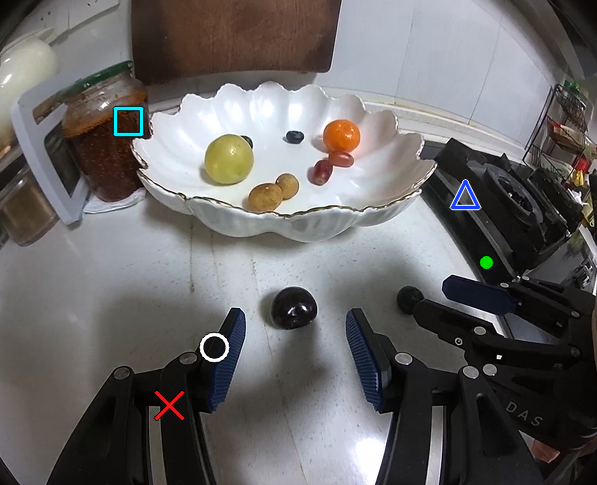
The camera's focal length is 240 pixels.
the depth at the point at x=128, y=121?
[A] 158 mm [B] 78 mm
[A]
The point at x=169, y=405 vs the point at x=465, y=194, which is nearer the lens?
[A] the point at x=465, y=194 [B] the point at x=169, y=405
[B]
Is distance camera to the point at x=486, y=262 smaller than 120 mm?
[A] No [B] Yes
[A]
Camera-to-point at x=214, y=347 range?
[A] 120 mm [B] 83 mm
[B]
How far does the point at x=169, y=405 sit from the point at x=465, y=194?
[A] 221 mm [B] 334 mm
[B]
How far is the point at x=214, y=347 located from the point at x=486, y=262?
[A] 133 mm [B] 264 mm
[B]
